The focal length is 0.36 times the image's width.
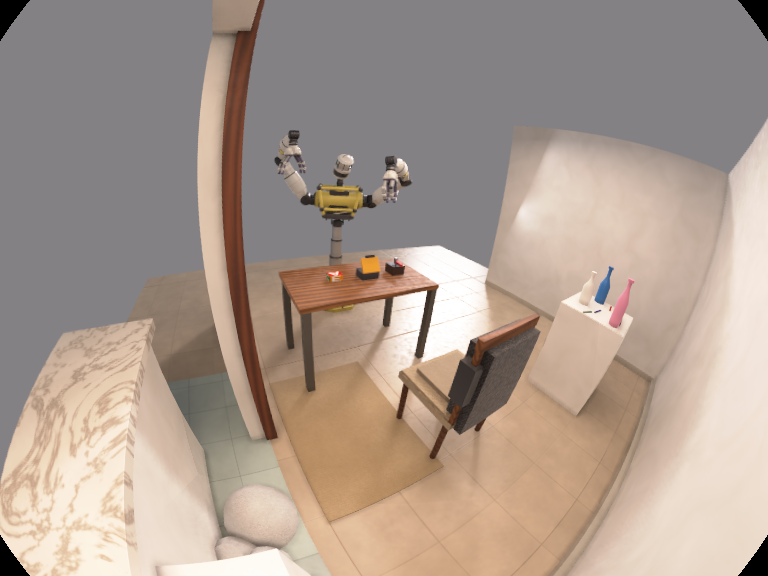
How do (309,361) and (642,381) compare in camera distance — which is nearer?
(309,361)

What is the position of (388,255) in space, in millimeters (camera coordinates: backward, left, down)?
(-5245, -86, -622)

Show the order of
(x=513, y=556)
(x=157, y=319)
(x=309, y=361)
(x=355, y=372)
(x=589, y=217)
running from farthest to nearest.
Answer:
(x=589, y=217) > (x=157, y=319) > (x=355, y=372) > (x=309, y=361) > (x=513, y=556)

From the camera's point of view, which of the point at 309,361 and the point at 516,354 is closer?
the point at 516,354

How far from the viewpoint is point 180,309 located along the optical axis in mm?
2704

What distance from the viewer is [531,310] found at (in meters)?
3.687

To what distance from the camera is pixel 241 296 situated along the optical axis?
1086 millimetres

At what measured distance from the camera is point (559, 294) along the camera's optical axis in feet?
10.764

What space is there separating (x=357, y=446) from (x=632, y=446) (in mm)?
2267

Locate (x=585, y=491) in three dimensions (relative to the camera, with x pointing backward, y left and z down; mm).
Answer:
(-1163, -1396, 1410)

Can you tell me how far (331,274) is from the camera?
2.056 metres

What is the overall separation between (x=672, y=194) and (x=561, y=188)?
155.3 centimetres

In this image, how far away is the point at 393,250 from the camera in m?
5.582

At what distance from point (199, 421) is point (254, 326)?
4.252 feet

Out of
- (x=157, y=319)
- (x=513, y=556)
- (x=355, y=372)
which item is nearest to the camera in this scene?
(x=513, y=556)

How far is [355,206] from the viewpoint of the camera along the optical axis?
278.1 cm

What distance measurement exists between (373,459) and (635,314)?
3.302 metres

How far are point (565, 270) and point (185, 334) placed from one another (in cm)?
465.2

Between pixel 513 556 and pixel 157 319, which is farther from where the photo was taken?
pixel 157 319

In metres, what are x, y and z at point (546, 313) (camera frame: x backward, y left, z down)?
(-3.494, -2.350, 0.369)

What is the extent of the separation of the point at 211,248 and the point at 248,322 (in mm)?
379

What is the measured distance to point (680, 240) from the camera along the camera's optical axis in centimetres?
172.0

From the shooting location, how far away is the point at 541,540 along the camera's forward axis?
3.021ft
